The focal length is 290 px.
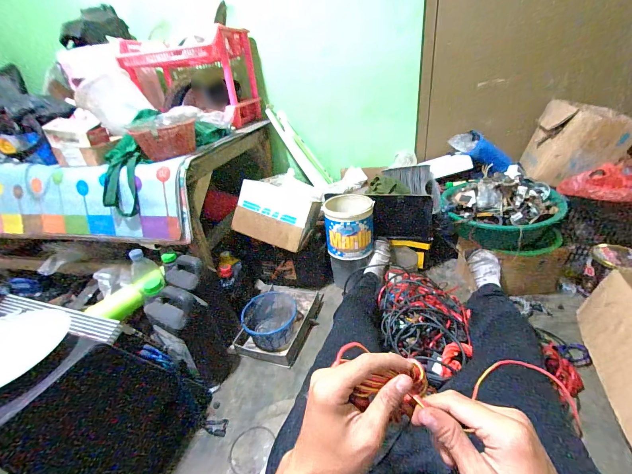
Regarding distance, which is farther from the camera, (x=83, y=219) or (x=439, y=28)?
(x=439, y=28)

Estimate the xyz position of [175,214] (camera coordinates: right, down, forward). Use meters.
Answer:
(-0.417, -0.066, 0.873)

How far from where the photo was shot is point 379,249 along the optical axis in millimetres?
1090

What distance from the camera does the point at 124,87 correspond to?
1.01m

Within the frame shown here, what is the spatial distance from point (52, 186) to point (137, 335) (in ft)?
2.00

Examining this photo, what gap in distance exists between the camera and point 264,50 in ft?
4.62

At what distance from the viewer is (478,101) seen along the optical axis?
129.1cm

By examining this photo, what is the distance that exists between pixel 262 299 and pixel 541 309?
37.47 inches

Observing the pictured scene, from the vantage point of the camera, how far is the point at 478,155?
1.15m

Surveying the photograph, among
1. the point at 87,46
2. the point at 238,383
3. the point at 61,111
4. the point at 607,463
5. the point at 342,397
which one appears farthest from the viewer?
the point at 87,46

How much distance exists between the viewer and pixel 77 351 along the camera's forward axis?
547 millimetres

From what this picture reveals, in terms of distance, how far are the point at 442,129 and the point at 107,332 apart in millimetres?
1433

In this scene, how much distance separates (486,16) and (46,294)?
2054mm

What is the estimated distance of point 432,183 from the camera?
122.2 cm

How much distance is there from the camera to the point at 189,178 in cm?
87.5

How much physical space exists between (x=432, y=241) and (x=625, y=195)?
0.56m

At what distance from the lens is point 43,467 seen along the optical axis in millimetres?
543

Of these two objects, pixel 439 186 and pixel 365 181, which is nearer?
pixel 439 186

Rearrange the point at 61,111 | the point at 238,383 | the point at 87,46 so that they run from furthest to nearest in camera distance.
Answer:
the point at 87,46, the point at 61,111, the point at 238,383

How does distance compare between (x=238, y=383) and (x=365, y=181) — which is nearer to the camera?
(x=238, y=383)

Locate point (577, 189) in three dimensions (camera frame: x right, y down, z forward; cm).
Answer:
(82.2, -15.1, 92.4)

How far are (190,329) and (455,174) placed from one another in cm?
112.7

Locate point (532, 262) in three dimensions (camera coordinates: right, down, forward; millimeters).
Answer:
(737, 87, 999)
